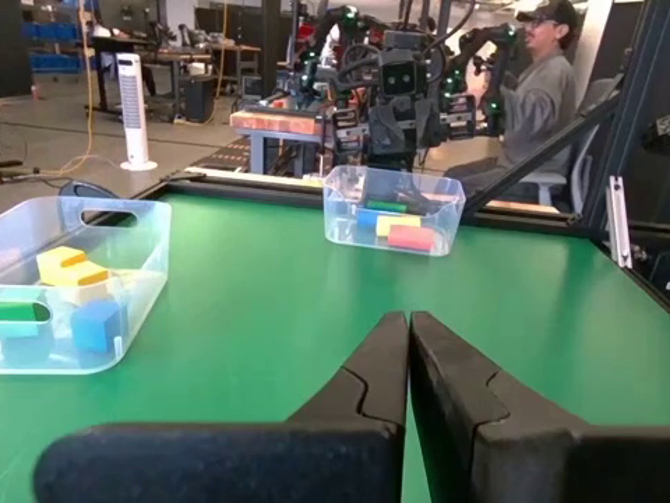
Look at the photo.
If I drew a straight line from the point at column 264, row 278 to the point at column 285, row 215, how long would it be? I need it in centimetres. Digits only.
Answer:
22
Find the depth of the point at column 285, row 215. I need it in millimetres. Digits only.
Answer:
725
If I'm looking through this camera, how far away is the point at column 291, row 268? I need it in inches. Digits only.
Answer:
22
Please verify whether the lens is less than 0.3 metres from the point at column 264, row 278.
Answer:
No.
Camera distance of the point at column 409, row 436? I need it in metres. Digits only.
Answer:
0.32
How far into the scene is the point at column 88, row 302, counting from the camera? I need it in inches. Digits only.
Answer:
13
